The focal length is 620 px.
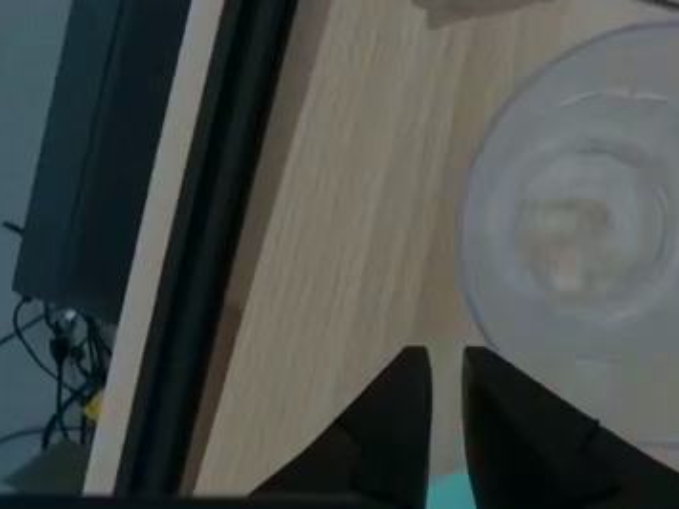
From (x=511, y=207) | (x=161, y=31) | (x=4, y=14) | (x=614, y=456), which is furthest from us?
(x=4, y=14)

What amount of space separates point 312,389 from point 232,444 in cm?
3.5

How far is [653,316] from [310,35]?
0.151 metres

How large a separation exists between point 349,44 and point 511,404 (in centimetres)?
14.7

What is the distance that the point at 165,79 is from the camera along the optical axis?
0.617 meters

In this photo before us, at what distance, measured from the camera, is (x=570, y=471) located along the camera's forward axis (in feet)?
0.198

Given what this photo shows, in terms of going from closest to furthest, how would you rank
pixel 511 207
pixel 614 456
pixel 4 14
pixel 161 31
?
pixel 614 456 → pixel 511 207 → pixel 161 31 → pixel 4 14

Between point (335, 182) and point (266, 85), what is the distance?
55mm

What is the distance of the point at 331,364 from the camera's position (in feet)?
0.668

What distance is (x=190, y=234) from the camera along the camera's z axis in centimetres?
23.8

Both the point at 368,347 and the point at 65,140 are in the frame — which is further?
the point at 65,140

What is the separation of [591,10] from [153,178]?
0.172 m

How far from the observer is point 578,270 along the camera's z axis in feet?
0.604

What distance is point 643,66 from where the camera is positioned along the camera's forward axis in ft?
0.582

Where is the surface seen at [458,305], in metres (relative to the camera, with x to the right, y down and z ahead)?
(0.038, 0.016, 0.193)

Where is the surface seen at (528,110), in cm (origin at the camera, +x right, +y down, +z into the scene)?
(5.8, -4.4, 18.6)

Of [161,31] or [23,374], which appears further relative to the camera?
[23,374]

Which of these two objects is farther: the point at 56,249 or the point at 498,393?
the point at 56,249

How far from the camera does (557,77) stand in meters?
0.183

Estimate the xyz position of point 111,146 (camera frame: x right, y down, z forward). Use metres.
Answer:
(-0.222, -0.106, 0.634)

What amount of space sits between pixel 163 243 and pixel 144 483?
94 millimetres

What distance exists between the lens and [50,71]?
116.0 cm

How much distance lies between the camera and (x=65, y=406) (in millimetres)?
1198
